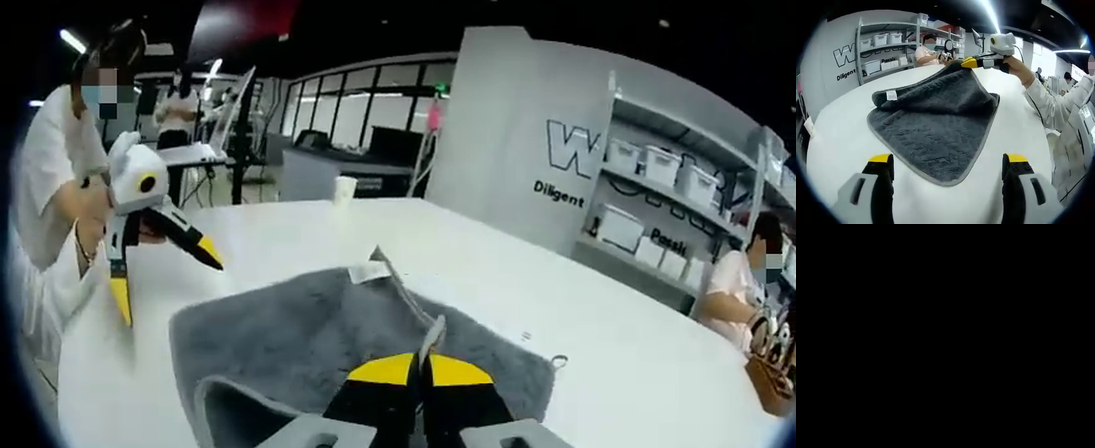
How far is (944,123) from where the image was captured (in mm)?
226

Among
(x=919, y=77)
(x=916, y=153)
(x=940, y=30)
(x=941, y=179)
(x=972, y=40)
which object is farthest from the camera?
(x=972, y=40)

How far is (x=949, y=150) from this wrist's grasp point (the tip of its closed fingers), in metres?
0.04

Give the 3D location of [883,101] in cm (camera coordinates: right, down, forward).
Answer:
(-20.4, -3.3, 26.4)

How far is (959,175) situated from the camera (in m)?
0.12

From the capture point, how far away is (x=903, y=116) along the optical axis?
0.24 meters

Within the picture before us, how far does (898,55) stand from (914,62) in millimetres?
1465

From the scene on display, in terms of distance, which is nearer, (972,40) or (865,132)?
(865,132)

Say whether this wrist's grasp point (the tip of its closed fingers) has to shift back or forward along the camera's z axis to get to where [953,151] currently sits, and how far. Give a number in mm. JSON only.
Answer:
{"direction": "forward", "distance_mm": 37}

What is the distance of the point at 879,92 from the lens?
0.842 feet

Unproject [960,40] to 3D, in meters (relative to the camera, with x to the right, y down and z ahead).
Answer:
(0.645, -3.562, 3.967)

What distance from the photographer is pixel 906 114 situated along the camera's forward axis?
25.4 centimetres

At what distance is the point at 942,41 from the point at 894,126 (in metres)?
3.54

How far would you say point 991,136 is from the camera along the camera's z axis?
7.80 inches

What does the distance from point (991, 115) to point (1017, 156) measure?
187 mm

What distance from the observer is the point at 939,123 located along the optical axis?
22.5cm

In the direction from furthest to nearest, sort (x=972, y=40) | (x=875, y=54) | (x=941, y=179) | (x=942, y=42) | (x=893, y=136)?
(x=972, y=40) → (x=942, y=42) → (x=875, y=54) → (x=893, y=136) → (x=941, y=179)

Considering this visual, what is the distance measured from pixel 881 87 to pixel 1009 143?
67.3cm

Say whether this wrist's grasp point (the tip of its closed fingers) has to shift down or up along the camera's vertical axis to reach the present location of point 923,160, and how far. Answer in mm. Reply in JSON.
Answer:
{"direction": "down", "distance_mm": 30}

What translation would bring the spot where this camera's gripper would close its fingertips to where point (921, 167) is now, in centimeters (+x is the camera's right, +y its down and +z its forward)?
(-3.8, 3.7, 0.9)

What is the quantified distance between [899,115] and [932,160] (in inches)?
6.43

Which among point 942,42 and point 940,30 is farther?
point 942,42

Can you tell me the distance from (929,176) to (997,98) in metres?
0.34

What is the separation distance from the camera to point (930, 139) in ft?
0.60

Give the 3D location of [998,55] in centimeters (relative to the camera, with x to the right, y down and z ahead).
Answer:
(15.8, -17.3, 23.4)

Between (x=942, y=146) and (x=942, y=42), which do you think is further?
(x=942, y=42)

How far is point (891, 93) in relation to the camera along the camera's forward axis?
0.27 meters
